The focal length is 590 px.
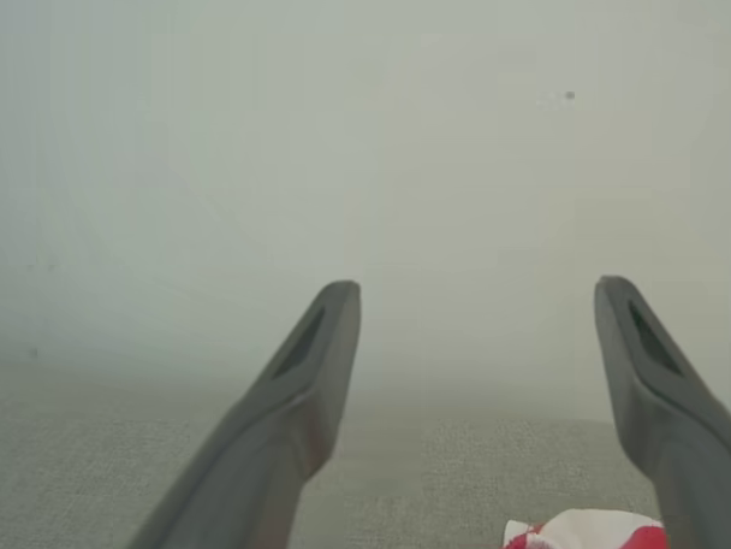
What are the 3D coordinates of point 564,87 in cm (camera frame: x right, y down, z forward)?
(14.4, -13.9, 41.2)

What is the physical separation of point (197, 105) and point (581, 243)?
30.7cm

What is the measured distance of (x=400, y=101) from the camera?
43.3 cm

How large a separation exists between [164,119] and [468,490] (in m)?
0.333

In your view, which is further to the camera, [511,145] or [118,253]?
[118,253]

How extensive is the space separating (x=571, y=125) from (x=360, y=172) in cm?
16.5

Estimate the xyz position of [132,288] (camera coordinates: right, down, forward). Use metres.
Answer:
(-0.183, 0.011, 0.523)

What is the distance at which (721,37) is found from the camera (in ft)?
1.251

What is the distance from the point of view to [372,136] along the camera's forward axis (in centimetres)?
44.6

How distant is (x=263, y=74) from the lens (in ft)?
1.433

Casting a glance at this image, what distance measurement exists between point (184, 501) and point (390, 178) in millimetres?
400

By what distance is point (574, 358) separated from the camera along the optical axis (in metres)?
0.508

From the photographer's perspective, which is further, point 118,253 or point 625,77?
point 118,253

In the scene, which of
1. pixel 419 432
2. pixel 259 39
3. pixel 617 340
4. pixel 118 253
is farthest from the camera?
pixel 118 253

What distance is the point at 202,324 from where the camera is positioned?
532 mm

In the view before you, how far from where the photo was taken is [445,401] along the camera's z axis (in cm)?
54.3

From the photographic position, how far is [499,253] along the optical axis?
47.3 centimetres

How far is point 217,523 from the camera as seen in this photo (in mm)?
70

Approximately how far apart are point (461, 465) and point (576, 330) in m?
0.195

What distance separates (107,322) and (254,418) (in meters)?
0.496

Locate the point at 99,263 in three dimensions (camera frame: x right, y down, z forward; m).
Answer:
(-0.206, -0.009, 0.516)

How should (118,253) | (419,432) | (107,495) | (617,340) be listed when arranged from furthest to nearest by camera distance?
(118,253) > (419,432) > (107,495) > (617,340)

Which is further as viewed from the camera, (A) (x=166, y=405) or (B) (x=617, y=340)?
(A) (x=166, y=405)
